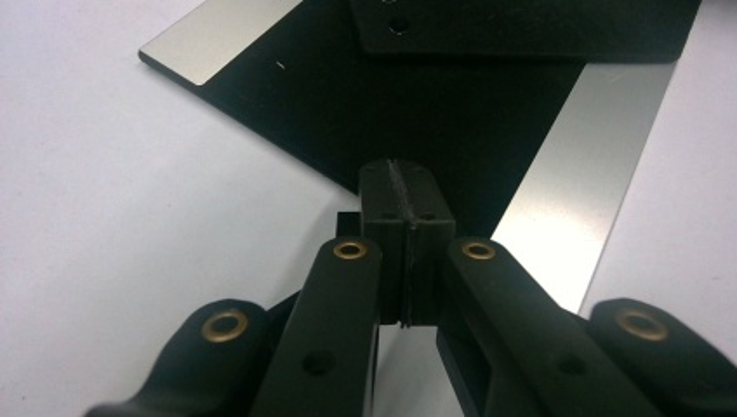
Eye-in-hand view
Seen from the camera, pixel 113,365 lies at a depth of 9.0 centimeters.
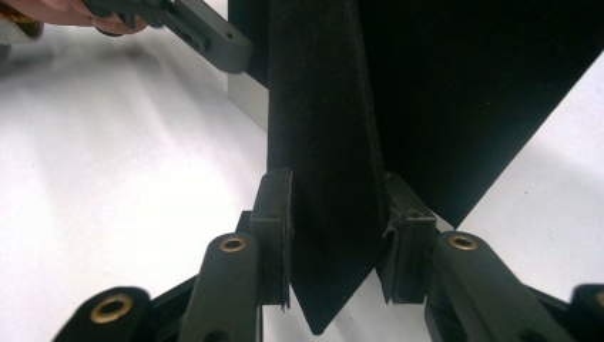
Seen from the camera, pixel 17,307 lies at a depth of 13.8 centimeters.
